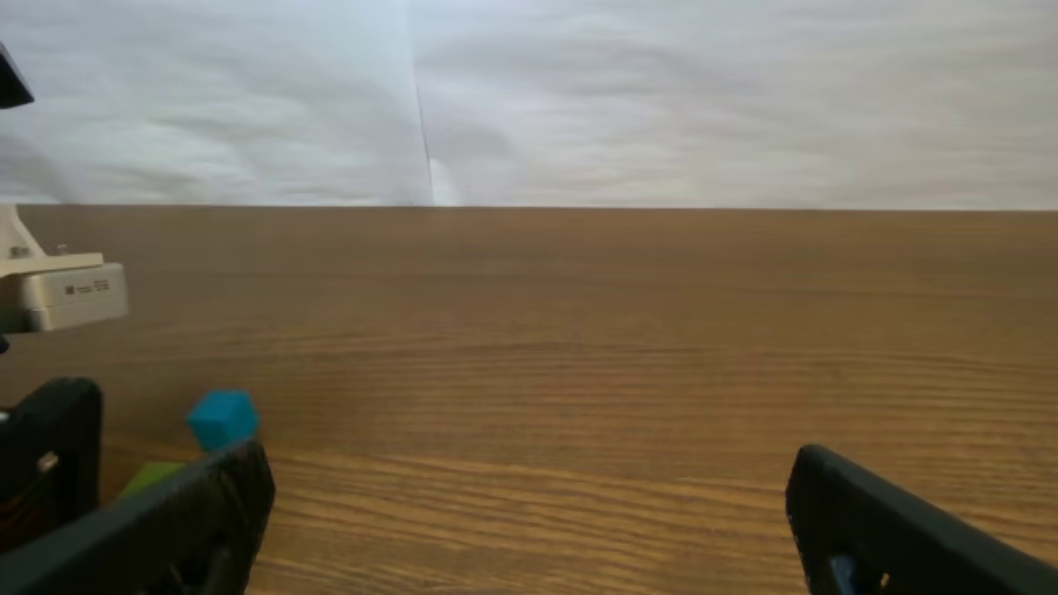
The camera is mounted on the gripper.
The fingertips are 0.173m off the work surface.
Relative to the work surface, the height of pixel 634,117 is 0.102m.
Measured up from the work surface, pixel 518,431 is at 0.000m.
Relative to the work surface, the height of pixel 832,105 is 0.111m.
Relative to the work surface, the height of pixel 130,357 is 0.000m.
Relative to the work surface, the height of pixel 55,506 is 0.099m.
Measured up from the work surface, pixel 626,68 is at 0.151m.
